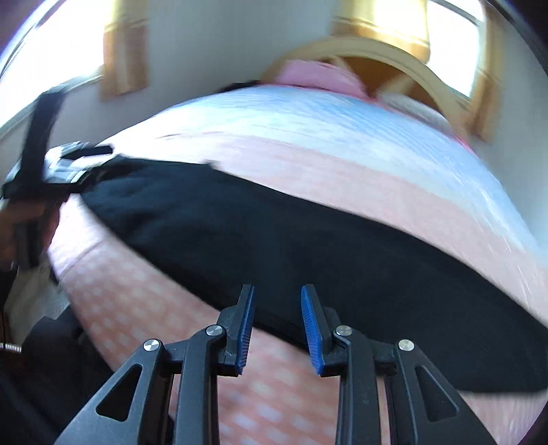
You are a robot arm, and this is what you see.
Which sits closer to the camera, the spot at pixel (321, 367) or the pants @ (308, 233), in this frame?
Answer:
The spot at pixel (321, 367)
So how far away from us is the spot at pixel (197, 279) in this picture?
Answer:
14.9 cm
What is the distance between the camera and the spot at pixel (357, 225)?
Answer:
19.5 cm
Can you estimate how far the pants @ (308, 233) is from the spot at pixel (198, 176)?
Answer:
15.2 cm
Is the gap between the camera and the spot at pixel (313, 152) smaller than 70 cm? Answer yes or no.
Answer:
Yes
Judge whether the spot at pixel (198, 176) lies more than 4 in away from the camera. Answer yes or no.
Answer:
Yes
